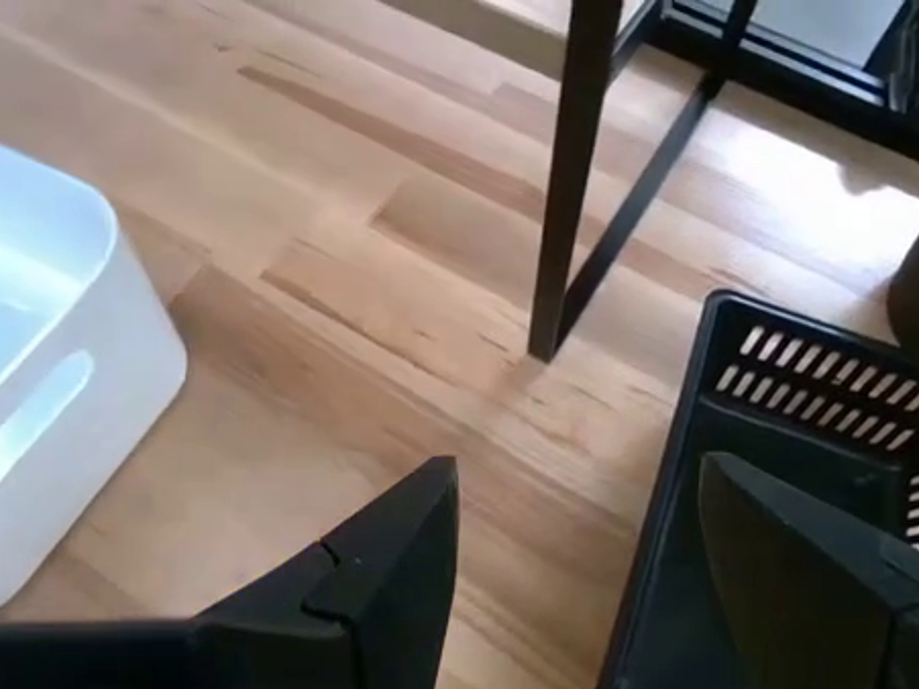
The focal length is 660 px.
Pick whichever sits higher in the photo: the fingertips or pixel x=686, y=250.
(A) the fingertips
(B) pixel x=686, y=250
B
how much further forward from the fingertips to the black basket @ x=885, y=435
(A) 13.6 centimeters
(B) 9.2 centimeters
A
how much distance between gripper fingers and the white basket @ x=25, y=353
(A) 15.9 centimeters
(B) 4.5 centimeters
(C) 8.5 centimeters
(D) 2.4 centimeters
A
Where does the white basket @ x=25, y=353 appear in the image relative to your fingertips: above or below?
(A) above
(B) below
A
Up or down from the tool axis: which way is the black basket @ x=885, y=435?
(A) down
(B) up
A
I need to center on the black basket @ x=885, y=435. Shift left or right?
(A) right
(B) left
A
